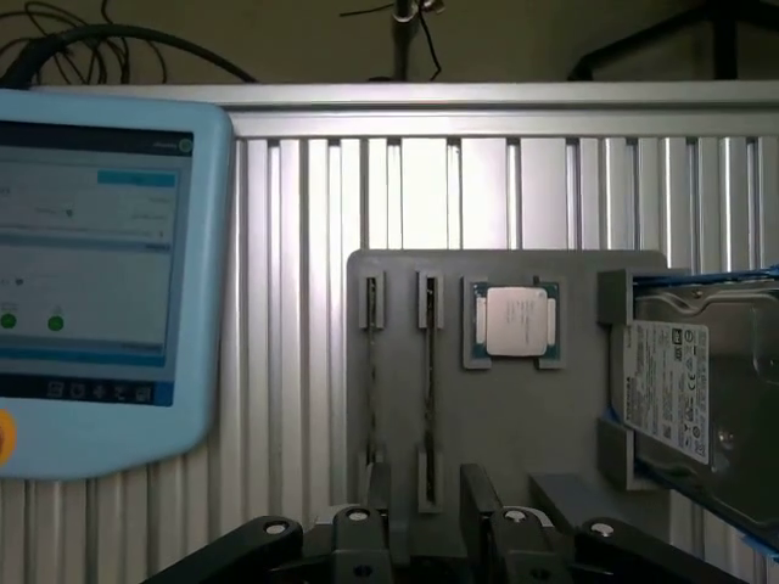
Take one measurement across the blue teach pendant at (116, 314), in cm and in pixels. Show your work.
Physical size ≈ 22.0 cm
Edge pixels: (116, 99), (116, 470)
Size in the image = 470 - 99 = 371 px
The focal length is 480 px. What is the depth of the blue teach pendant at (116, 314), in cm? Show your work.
Distance from the camera = focal length · physical size / size in the image = 480 · 22.0 / 371 = 28.5 cm
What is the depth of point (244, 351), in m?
0.316
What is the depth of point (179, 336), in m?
0.281
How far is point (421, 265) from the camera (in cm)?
30.9
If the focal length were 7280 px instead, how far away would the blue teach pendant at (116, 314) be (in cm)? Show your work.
Distance from the camera = focal length · physical size / size in the image = 7280 · 22.0 / 371 = 431.7 cm
